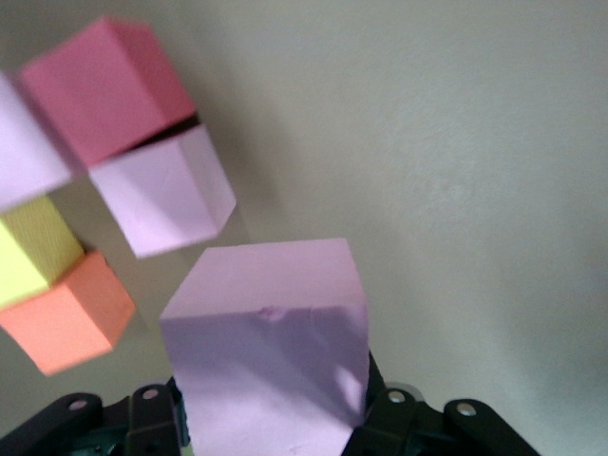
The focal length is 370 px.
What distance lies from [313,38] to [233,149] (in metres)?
0.093

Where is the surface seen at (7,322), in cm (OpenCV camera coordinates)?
(-21.7, 6.5, 26.4)

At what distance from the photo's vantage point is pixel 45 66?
0.191 metres

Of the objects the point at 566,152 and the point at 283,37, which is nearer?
the point at 283,37

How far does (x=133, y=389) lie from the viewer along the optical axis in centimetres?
37.5

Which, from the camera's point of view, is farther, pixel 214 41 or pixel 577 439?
pixel 577 439

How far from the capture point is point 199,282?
0.134 meters

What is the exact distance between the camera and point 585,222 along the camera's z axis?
287 mm

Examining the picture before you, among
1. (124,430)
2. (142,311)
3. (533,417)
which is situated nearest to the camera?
(124,430)

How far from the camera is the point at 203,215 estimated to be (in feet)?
0.751

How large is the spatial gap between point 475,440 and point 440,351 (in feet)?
0.890

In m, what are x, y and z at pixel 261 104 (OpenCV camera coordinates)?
(-0.031, -0.088, 0.256)

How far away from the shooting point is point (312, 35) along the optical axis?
0.237 meters

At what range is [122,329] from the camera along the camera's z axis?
0.300 meters

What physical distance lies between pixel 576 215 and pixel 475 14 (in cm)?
17.1

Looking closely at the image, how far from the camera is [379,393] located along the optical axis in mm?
117

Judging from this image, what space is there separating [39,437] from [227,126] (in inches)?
8.39

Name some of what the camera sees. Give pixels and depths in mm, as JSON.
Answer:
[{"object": "red block", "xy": [104, 90], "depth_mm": 196}, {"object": "orange block", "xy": [67, 313], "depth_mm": 266}, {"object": "yellow block", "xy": [33, 253], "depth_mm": 254}, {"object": "pink block", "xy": [271, 352], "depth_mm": 114}]
